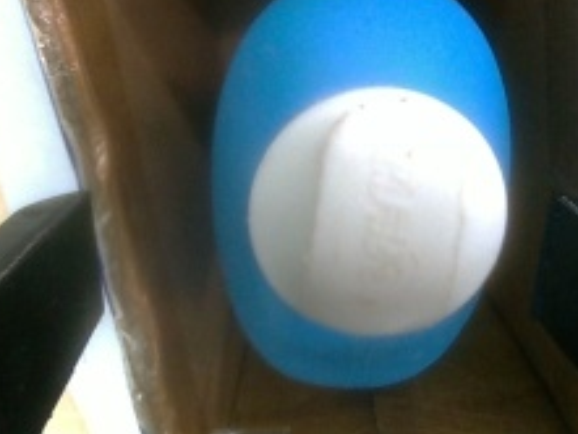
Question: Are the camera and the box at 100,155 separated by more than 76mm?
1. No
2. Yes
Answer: 2.

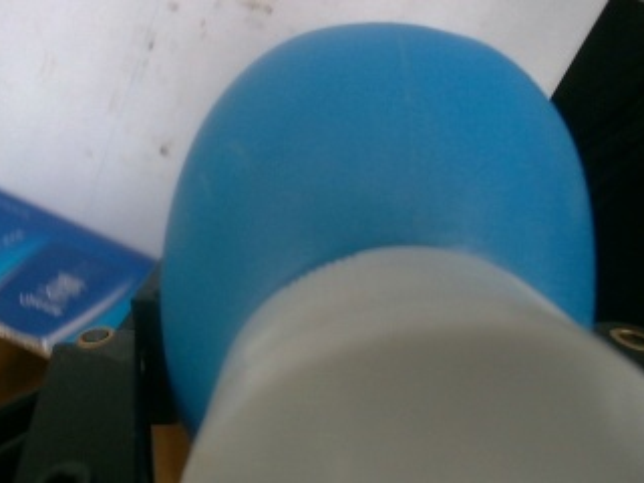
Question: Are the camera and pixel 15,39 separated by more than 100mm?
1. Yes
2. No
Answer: 1.

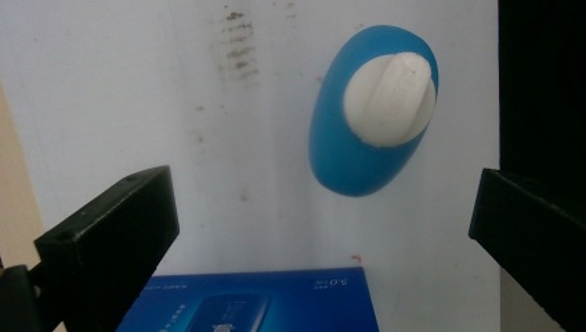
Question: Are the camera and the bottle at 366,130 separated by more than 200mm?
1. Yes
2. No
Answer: 2.

